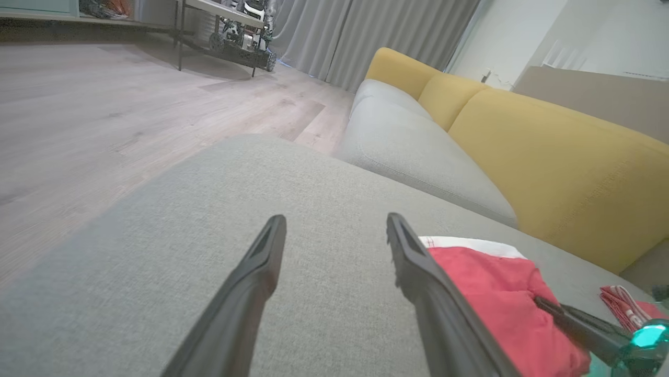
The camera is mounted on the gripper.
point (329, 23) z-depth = 3.144 metres.
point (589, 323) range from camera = 0.224 metres.
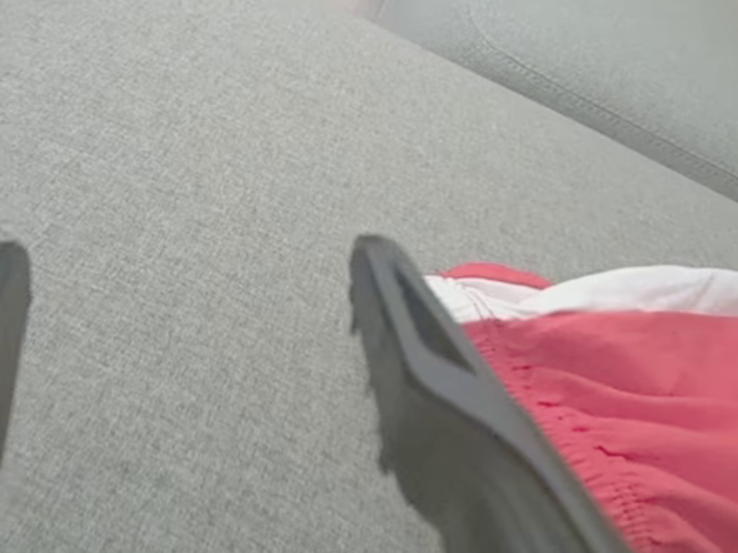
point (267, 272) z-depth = 0.285 metres.
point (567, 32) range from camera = 0.750 metres.
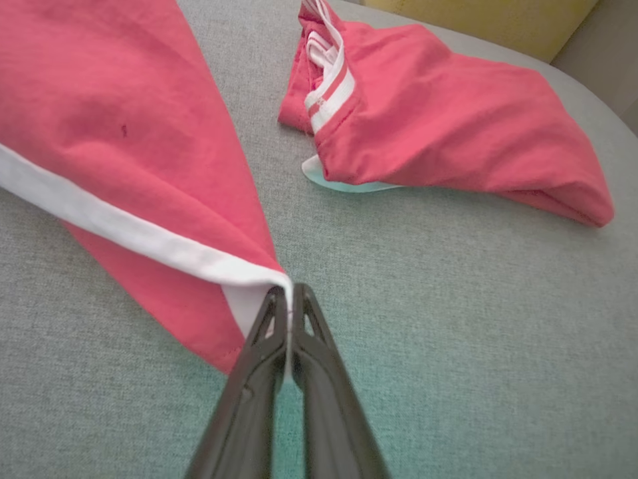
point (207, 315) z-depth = 0.121 metres.
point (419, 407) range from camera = 0.142 metres.
